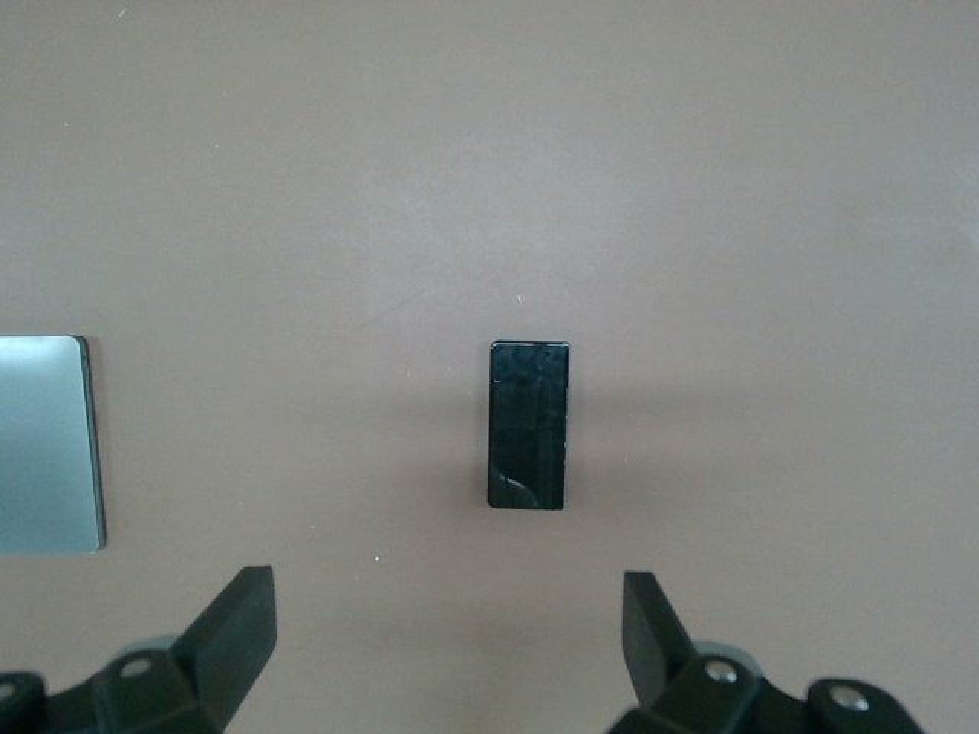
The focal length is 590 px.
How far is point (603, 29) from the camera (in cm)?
51.0
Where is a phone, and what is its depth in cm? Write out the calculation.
Pixel: (528, 370)
Edge pixels: (527, 508), (529, 341)
Span in pixels = sqrt((529 - 527)^2 + (508 - 341)^2) = 167 px
Physical span: about 15.6 cm
Depth = focal length * physical span / span in pixels = 590 * 15.6 / 167 = 55.1 cm
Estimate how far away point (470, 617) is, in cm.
57.7
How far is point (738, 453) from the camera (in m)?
0.551
